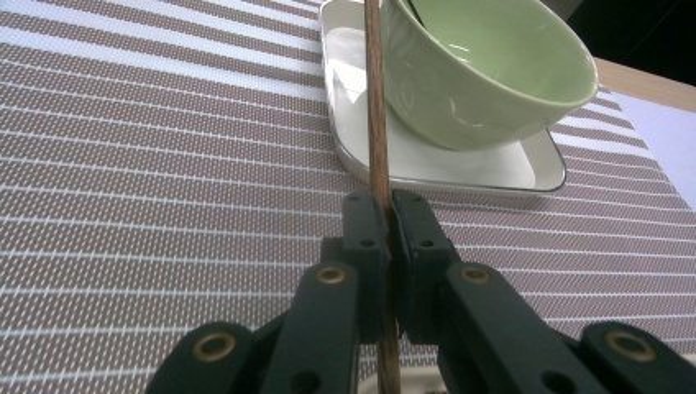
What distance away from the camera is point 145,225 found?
140 mm

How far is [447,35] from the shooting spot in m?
0.231

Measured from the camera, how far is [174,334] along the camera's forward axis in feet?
0.404

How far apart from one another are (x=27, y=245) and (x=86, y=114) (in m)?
0.064

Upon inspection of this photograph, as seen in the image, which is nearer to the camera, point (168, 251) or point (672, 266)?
point (168, 251)

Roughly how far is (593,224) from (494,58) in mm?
125

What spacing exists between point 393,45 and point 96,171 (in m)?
0.143

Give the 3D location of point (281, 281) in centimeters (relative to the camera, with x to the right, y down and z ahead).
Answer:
(-2.7, 3.4, 14.5)

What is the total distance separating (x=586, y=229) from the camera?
22.4cm

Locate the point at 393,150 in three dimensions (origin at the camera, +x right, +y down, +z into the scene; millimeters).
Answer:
(25, -27, 202)

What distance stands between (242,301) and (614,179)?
10.97 inches

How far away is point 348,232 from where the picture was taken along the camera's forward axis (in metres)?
0.082

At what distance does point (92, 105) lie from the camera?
0.160 m

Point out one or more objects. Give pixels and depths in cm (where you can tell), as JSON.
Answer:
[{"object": "white square plate", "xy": [458, 161], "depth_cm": 21.3}, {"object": "striped placemat", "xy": [164, 164], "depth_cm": 15.6}, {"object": "green bowl", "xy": [483, 74]}, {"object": "thin brown wooden chopstick", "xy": [376, 123], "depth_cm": 11.9}]

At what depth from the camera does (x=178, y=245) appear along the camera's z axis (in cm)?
14.0

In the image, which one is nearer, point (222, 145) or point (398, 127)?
point (222, 145)

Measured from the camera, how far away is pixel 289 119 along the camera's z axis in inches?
7.60

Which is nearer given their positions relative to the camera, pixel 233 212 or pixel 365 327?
pixel 365 327
